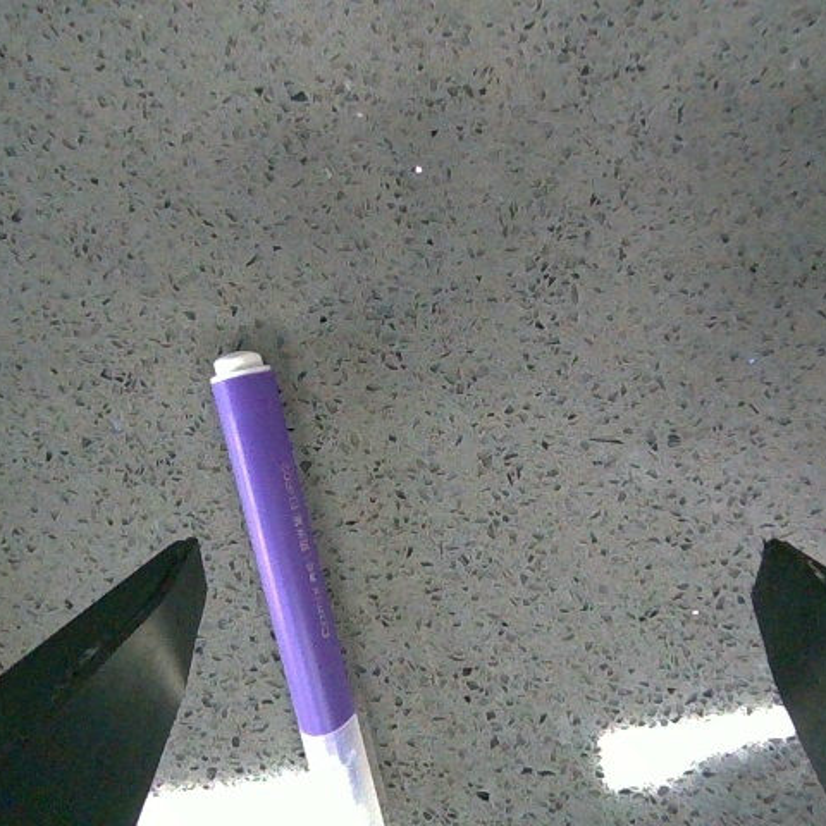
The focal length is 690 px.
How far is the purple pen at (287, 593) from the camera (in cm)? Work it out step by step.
Real span ≈ 1.4 cm
Endpoints: (267, 599), (324, 585)
Span in pixels = sqrt((324 - 267)^2 + (599 - 585)^2) = 59 px
Distance from the camera = focal length * real span / span in pixels = 690 * 1.4 / 59 = 16.4 cm
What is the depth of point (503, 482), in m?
0.18
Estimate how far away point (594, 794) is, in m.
0.18
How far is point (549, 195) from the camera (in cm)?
17.3
